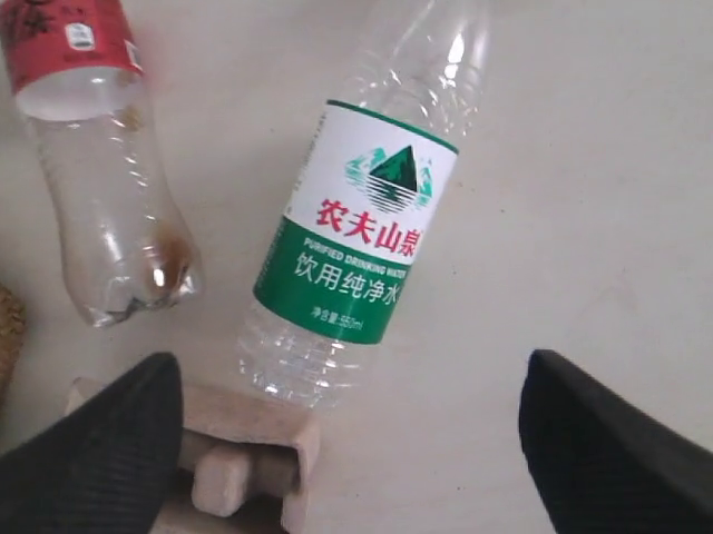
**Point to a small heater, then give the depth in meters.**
This image doesn't seem to have a small heater in it.

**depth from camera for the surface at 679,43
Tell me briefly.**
I'd say 0.241 m.

